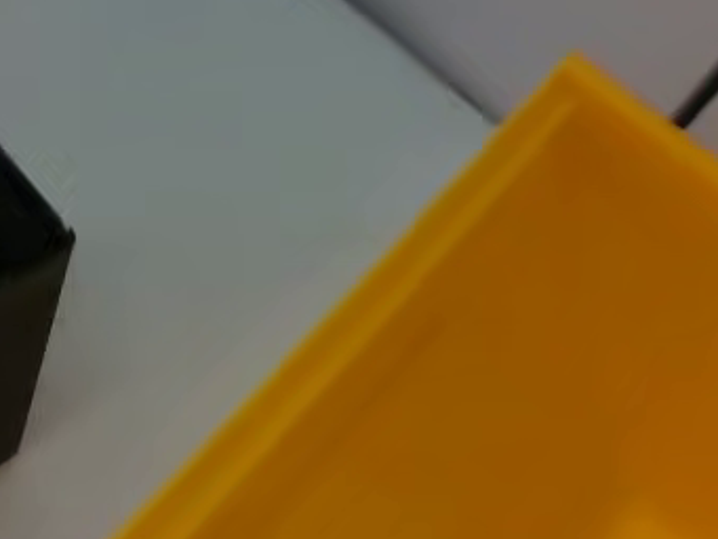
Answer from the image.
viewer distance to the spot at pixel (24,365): 0.289 m
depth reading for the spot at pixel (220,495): 0.234 m
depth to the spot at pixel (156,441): 0.358 m
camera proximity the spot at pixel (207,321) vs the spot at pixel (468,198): the spot at pixel (468,198)
